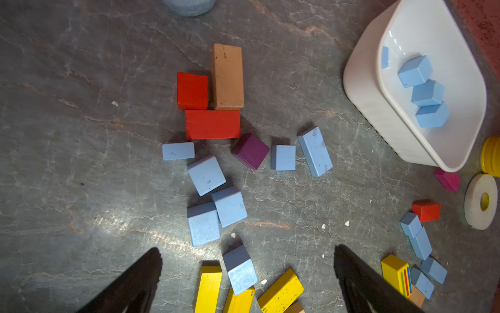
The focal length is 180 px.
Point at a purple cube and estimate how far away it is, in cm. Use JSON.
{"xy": [251, 150], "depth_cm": 19.4}
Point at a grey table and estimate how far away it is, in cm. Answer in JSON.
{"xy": [81, 163], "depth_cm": 16.9}
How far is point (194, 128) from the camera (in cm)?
18.7
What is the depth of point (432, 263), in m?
0.348
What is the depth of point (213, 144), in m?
0.209
